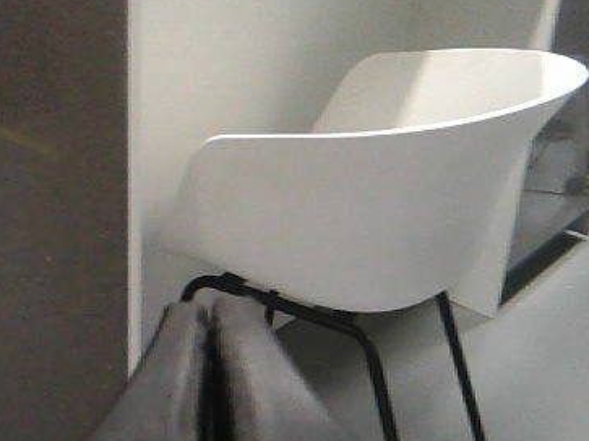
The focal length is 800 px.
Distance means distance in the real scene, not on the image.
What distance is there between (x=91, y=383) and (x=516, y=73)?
0.67 metres

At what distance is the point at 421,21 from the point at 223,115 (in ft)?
1.79

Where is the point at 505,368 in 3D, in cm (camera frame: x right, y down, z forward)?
(40.5, 28.5, 165.3)

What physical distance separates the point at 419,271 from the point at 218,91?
51.8 centimetres

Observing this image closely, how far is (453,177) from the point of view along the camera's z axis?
0.88 metres

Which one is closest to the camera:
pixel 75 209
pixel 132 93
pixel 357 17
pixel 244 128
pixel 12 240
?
pixel 132 93

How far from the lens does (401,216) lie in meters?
0.88

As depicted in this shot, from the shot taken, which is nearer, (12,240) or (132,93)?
(132,93)

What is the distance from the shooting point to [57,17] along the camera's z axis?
835 mm

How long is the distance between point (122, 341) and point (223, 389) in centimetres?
88.1

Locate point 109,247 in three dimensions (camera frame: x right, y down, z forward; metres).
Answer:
(-0.211, 0.031, 0.906)

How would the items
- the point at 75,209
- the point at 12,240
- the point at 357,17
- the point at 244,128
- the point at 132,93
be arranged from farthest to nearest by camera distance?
the point at 357,17 → the point at 244,128 → the point at 12,240 → the point at 75,209 → the point at 132,93

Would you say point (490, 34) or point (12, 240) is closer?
point (12, 240)

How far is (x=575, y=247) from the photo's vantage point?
2.15 meters

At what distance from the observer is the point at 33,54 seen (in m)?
0.88

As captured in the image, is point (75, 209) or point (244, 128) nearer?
point (75, 209)

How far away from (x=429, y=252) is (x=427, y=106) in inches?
11.92

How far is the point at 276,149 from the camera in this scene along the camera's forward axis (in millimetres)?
818

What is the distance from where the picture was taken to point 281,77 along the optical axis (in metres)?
1.38

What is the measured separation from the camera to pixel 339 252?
884mm

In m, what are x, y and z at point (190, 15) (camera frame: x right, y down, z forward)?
(-0.154, -0.308, 1.174)

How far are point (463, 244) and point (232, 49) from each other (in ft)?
1.72

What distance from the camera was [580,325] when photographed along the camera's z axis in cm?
181.4
